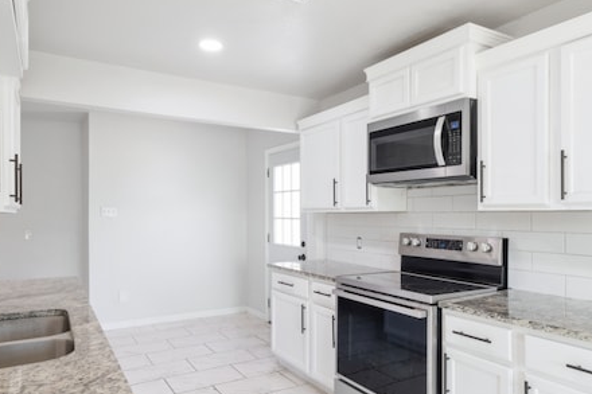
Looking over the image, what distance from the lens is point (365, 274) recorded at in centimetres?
292

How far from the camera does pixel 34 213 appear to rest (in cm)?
472

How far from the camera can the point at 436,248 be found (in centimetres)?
280

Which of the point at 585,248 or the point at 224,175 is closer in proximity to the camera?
the point at 585,248

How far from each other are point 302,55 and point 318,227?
5.45 feet

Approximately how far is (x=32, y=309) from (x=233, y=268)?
3.48 metres

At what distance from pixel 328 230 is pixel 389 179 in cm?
128

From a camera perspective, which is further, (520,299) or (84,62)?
(84,62)

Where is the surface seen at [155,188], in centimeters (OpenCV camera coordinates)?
(-166, -9, 490)

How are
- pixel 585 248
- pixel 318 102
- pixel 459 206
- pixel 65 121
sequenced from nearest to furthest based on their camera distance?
1. pixel 585 248
2. pixel 459 206
3. pixel 318 102
4. pixel 65 121

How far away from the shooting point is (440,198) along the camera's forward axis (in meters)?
2.90

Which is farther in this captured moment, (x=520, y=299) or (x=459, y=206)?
(x=459, y=206)

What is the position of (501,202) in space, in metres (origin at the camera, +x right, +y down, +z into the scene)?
(1.04, 0.03, 2.18)

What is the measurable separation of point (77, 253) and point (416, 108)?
4.27 meters

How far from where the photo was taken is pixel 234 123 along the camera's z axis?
3721 millimetres

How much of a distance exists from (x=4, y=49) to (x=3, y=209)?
2.46 feet

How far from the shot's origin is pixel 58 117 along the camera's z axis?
4685 millimetres

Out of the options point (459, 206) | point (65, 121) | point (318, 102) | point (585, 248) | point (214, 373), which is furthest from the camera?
point (65, 121)

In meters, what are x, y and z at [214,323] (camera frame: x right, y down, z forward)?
(-0.97, 1.50, 4.91)

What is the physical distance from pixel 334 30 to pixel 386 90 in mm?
515

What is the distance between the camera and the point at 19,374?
47.5 inches

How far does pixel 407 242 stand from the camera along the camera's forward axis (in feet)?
9.91

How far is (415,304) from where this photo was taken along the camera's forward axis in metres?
2.18
